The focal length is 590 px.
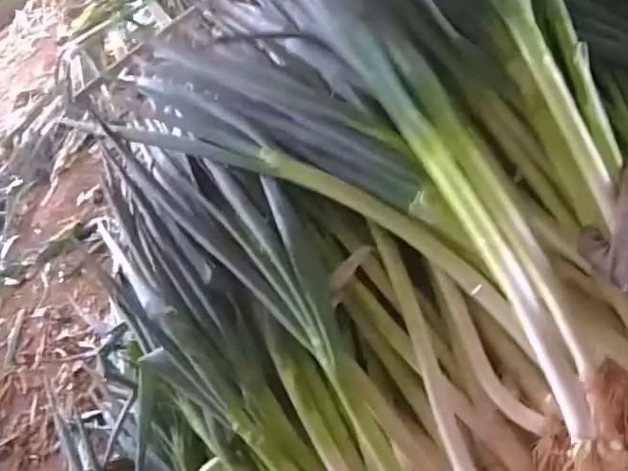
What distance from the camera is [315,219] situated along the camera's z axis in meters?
0.672

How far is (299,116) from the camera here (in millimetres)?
724

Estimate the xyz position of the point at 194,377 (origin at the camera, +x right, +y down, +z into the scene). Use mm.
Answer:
(-148, 172, 695)

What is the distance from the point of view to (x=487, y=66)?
588 mm

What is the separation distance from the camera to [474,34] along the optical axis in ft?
1.959

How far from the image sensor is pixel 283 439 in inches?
25.61

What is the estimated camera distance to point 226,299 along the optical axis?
0.721 meters

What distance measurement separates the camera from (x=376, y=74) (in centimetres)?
61.2

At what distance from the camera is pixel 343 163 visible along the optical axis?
665 millimetres

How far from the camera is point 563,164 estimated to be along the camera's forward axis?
53.6 cm
